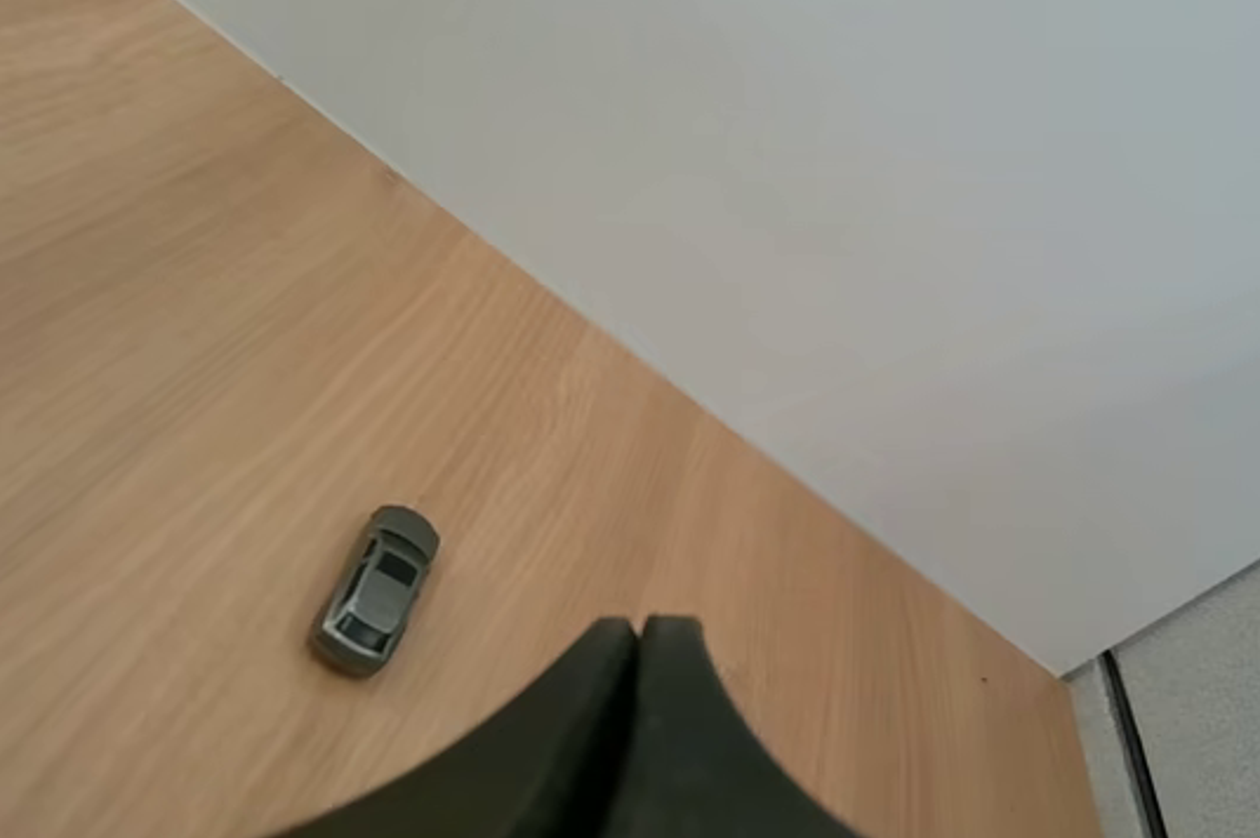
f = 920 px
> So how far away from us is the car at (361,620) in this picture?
29 centimeters
